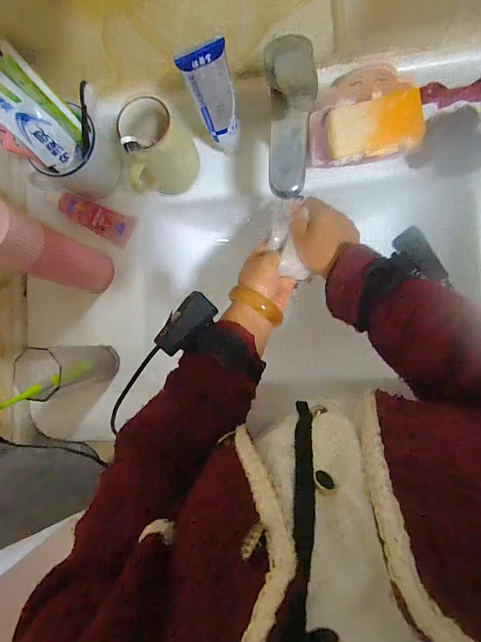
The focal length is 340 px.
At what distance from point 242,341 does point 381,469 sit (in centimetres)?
20.0

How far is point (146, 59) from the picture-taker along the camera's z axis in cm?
41.9

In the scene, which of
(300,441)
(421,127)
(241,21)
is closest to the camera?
(300,441)

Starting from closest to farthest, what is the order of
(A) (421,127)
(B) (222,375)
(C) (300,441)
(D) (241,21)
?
(C) (300,441), (B) (222,375), (D) (241,21), (A) (421,127)

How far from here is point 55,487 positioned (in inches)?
15.29

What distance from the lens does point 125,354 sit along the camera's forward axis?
20.25 inches

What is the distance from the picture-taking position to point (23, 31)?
38.0cm

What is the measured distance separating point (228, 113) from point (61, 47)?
20.6 cm

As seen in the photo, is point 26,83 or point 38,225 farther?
point 26,83

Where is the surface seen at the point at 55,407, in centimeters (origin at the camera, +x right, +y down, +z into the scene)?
(-26.7, 12.4, 49.1)

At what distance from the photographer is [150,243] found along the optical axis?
518 mm

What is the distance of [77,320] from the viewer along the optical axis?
521 millimetres

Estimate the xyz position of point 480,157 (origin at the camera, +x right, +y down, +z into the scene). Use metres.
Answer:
(0.311, -0.212, 0.441)

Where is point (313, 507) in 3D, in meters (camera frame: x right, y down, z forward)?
(0.042, 0.108, 0.196)

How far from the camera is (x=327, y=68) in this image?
0.434 metres

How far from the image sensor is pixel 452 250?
0.478 m

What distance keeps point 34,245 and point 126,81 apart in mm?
264

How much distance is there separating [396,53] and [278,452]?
48.9 cm

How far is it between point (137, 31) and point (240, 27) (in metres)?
0.116

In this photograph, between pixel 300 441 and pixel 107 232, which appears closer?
pixel 300 441

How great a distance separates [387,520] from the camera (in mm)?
161

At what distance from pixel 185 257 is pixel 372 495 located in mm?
453

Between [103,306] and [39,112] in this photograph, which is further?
[103,306]
